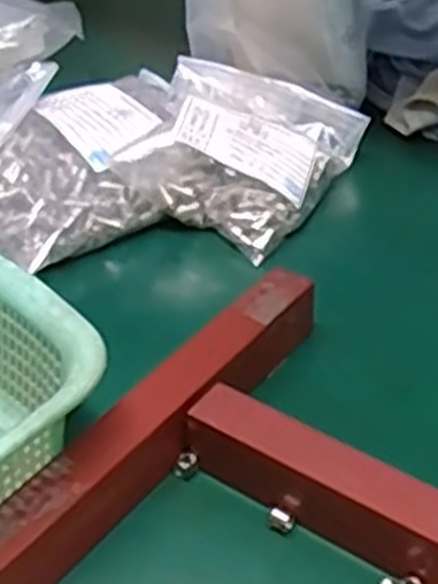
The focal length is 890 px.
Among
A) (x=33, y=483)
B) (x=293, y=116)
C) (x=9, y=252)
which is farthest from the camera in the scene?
(x=293, y=116)

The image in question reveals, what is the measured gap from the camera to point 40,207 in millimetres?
589

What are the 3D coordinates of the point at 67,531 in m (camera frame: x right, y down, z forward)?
(-0.065, 0.103, 0.382)

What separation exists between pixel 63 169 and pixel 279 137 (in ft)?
0.490

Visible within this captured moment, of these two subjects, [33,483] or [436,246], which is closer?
[33,483]

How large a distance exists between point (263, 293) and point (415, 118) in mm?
261

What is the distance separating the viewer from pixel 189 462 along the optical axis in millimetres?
436

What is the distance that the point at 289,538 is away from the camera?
0.406 m

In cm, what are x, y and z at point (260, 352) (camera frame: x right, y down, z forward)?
(2.2, 3.2, 47.6)

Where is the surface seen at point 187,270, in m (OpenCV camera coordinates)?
(-0.021, -0.014, 0.608)

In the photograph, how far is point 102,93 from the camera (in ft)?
2.175

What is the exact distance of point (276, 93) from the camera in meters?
0.658

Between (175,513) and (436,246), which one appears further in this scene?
(436,246)

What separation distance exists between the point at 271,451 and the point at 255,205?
230mm

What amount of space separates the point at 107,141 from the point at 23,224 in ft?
0.281

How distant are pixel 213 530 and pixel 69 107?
34.9cm

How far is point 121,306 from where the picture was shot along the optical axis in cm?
60.4

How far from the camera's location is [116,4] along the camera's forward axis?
1427 millimetres

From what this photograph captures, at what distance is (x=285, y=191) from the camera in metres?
0.588

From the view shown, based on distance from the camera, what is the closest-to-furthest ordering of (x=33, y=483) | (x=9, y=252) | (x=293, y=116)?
(x=33, y=483) → (x=9, y=252) → (x=293, y=116)

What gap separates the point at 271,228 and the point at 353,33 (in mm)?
158

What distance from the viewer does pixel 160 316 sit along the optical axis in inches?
23.80
